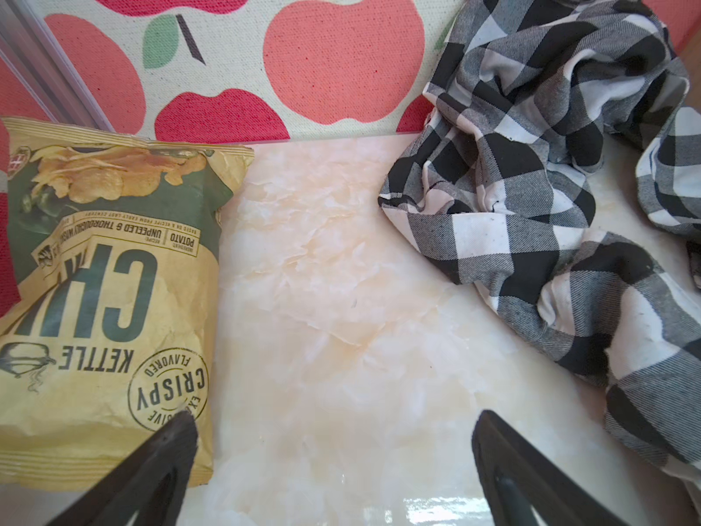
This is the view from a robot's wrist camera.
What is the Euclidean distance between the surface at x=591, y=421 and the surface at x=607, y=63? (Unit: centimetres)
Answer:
~25.5 cm.
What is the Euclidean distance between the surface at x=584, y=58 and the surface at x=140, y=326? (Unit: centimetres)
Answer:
~37.2 cm.
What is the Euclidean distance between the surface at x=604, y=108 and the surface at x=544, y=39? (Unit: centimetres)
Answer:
~8.0 cm.
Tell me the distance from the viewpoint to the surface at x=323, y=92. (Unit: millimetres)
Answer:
~352 mm.
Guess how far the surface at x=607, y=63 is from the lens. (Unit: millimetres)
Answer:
~241 mm.
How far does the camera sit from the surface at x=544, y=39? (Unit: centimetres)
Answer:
~25.1 cm.
